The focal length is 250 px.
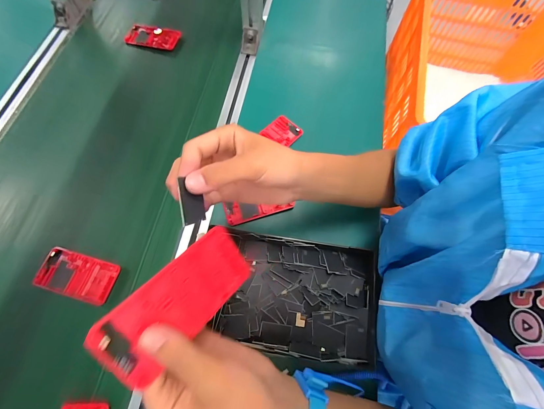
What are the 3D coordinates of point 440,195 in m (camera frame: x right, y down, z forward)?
(0.173, -0.010, 0.261)

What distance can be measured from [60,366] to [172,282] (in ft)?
3.304

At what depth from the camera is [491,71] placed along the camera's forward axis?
94.3 cm

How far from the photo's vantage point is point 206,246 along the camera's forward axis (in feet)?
0.737

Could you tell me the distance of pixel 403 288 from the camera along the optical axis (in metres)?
0.293

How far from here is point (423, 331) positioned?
0.263 meters

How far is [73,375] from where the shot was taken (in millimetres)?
864

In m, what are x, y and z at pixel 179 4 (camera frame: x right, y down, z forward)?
(-0.248, -0.539, 0.684)

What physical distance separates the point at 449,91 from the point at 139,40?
1.096 metres

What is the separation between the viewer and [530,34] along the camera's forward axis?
0.823 m

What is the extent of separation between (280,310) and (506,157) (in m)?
0.300

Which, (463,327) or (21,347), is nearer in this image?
(463,327)

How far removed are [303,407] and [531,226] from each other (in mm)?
233

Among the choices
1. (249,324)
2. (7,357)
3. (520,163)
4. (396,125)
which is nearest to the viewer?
(520,163)

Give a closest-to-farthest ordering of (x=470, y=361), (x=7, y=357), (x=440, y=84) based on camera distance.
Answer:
(x=470, y=361) < (x=7, y=357) < (x=440, y=84)

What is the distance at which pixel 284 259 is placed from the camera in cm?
38.4

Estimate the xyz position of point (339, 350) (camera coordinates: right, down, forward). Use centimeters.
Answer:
(9.3, 20.3, 35.3)

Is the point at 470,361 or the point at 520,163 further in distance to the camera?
the point at 470,361

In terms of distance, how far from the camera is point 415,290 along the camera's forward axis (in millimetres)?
282

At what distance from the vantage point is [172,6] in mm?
680

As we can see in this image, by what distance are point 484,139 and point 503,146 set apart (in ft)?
0.197
